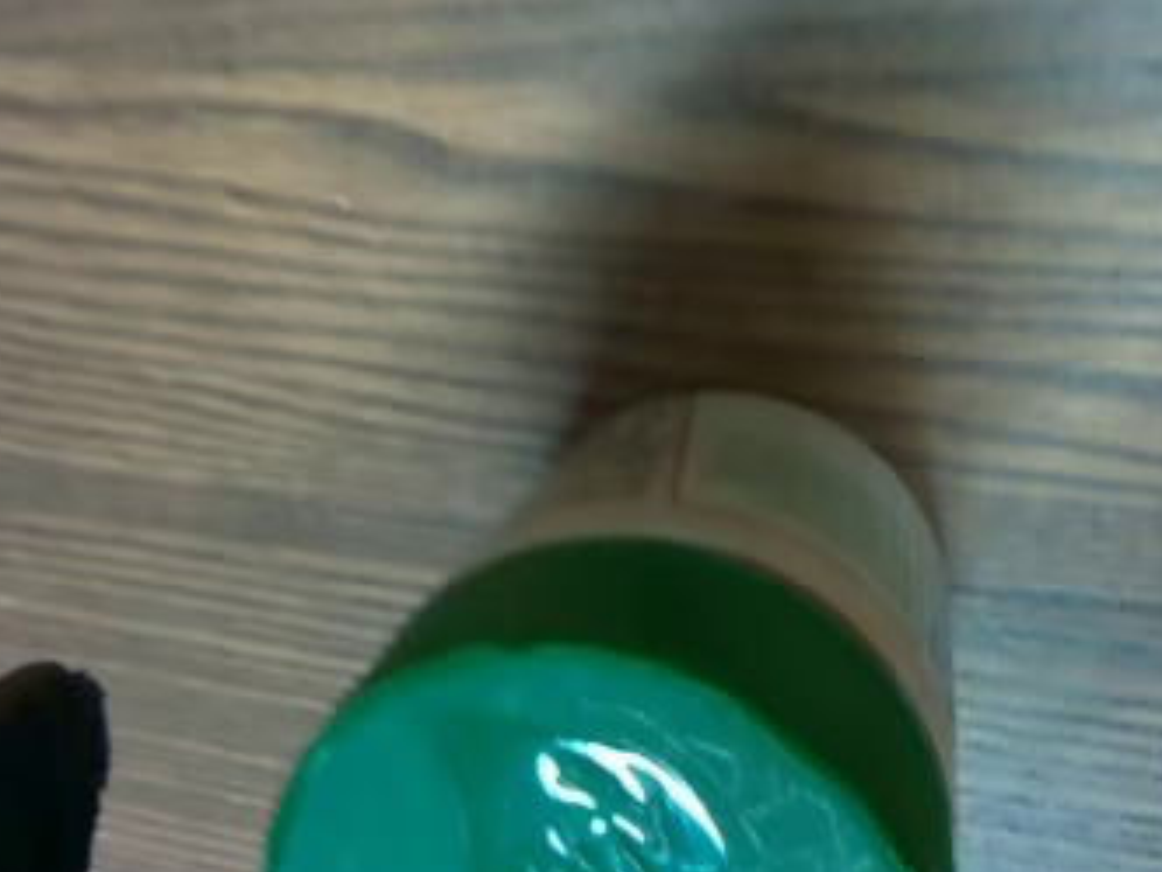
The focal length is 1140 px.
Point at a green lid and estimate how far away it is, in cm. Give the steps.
Pixel: (544, 796)
Endpoints: (288, 796), (852, 796)
Size in the image = 852 - 288 = 564 px
True size ≈ 5.1 cm
Depth = focal length × true size / size in the image = 1140 × 5.1 / 564 = 10.3 cm
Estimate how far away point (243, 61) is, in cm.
18.6
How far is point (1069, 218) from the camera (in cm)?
16.3
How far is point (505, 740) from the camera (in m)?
0.10
